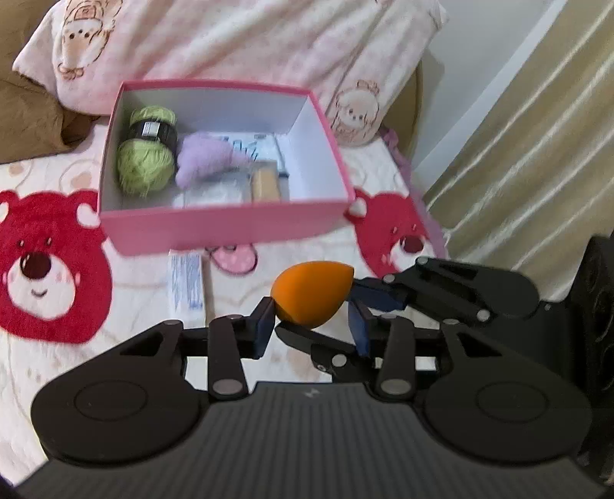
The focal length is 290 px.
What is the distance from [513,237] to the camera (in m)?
0.620

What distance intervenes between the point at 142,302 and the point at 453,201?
77.2 centimetres

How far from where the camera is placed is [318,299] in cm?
15.0

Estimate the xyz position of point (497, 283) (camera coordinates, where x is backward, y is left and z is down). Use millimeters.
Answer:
(-146, -112, 26)

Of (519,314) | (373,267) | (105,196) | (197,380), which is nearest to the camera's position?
(519,314)

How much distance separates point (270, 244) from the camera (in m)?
0.378

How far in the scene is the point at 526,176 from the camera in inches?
22.44

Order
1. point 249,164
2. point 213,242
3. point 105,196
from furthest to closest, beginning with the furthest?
point 249,164 → point 213,242 → point 105,196

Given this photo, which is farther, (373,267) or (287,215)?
(373,267)

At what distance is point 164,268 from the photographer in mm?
310

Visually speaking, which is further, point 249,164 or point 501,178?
point 501,178

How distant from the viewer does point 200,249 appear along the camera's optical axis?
337 millimetres

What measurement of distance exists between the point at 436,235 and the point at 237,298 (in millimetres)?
378

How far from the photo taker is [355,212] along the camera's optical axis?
1.493ft

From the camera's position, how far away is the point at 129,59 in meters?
0.266

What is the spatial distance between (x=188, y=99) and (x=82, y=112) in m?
0.174

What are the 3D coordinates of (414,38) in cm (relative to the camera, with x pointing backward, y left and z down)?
(-38.9, -18.1, -35.5)

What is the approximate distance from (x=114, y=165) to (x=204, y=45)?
204 millimetres

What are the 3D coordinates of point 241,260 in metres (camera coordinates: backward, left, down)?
(-0.353, 0.087, 0.024)

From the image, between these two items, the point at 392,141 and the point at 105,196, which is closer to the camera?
the point at 105,196

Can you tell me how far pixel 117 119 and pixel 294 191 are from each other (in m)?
0.276

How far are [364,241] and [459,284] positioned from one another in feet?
0.930

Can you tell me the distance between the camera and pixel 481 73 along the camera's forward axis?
0.673 m
